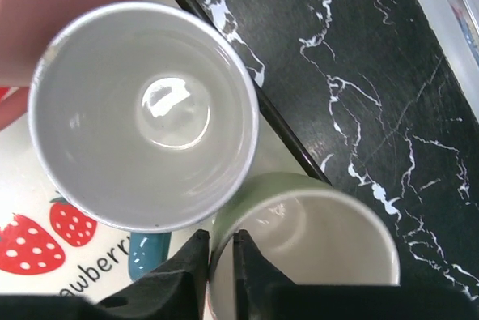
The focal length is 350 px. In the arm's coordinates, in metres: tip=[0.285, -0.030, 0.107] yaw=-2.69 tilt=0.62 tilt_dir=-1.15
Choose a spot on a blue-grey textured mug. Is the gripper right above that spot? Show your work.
Blue-grey textured mug: pixel (142, 103)
Where the gripper would land: (219, 237)
Error right in the image ≈ -0.043 m
Error up in the image ≈ 0.055 m
Image right, in the arm's axes = (cos(yaw), sin(yaw)) = (cos(-2.69), sin(-2.69)) = (-0.900, -0.436)
Image up, in the arm's axes = (-sin(yaw), cos(yaw)) = (0.436, -0.900)
Move = error right · image right + error up · image up = -0.043 · (-0.900, -0.436) + 0.055 · (0.436, -0.900) = (0.063, -0.031) m
New position = tip + move = (0.285, -0.030) + (0.063, -0.031) = (0.348, -0.061) m
Length of the move = √(0.063² + (-0.031)²) = 0.070 m
Lined up (within 0.02 m)? 0.070 ≥ 0.02, so no
